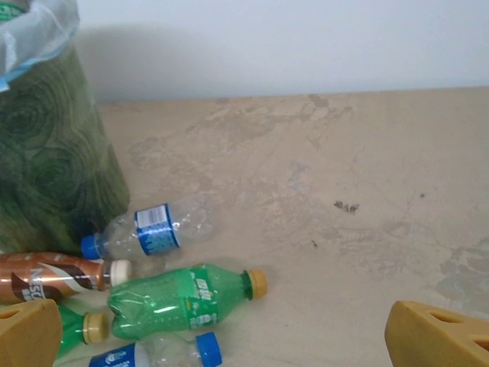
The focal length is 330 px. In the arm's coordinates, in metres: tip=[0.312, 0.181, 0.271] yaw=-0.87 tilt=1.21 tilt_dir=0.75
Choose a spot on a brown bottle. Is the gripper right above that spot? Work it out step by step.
Brown bottle: pixel (14, 279)
Where the gripper would land: below the picture
Offset right in the picture: about -0.252 m
Offset up in the picture: about 0.131 m
Picture right, in the arm's axes = (cos(yaw), sin(yaw)) = (cos(-0.87), sin(-0.87)) = (0.645, -0.764)
Picture up, in the arm's axes = (-sin(yaw), cos(yaw)) = (0.764, 0.645)
Move = offset right * picture right + offset up * picture up = -0.252 * (0.645, -0.764) + 0.131 * (0.764, 0.645) = (-0.062, 0.277) m
Goal = tip + move = (0.312, 0.181) + (-0.062, 0.277) = (0.250, 0.458) m
Distance to move = sqrt((-0.062)^2 + 0.277^2) = 0.284 m
Lined up (within 0.02 m)? 0.284 >= 0.02, so no
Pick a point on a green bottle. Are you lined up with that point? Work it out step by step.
Green bottle: pixel (192, 298)
Where the gripper would land: below the picture
Offset right in the picture: about -0.057 m
Offset up in the picture: about 0.104 m
Picture right, in the arm's axes = (cos(yaw), sin(yaw)) = (cos(-0.87), sin(-0.87)) = (0.645, -0.764)
Picture up, in the arm's axes = (-sin(yaw), cos(yaw)) = (0.764, 0.645)
Move = offset right * picture right + offset up * picture up = -0.057 * (0.645, -0.764) + 0.104 * (0.764, 0.645) = (0.043, 0.111) m
Goal = tip + move = (0.312, 0.181) + (0.043, 0.111) = (0.355, 0.292) m
Distance to move = sqrt(0.043^2 + 0.111^2) = 0.119 m
Lined up (within 0.02 m)? 0.119 >= 0.02, so no
